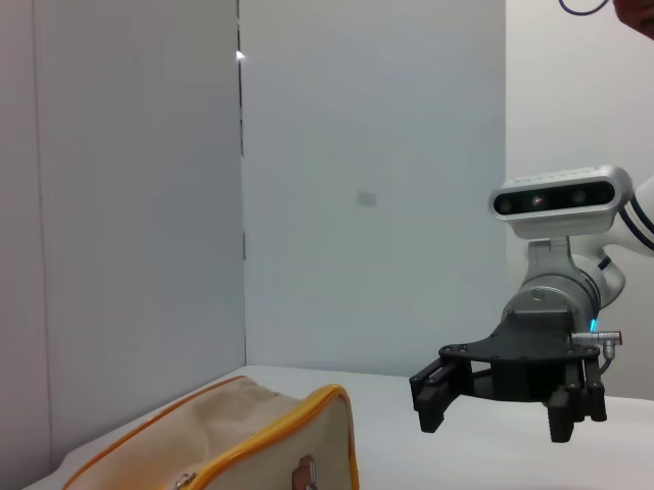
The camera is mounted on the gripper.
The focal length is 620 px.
Looking through the camera, the bag at column 204, row 438 is about 348 millimetres away.
As for the point at column 554, row 356 and the point at column 282, row 277, the farther away is the point at column 282, row 277.
For the point at column 76, row 91 versus the point at column 445, row 97, the deeper object is the point at column 445, row 97.
Measured from the camera, the point at column 472, row 182 is 890 millimetres away.
